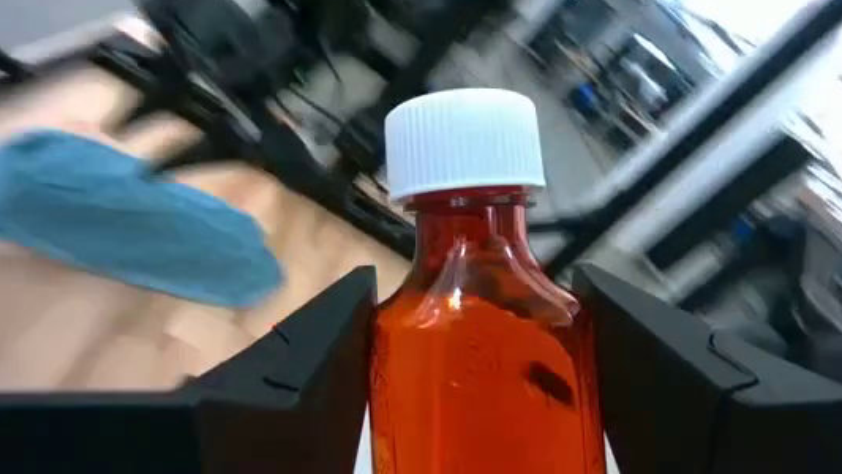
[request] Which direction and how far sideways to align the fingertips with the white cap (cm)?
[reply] 0.5 centimeters to the left.
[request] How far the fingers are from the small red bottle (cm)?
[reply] 3.1 centimeters.
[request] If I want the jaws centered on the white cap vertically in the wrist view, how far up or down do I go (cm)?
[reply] 3.5 centimeters up.
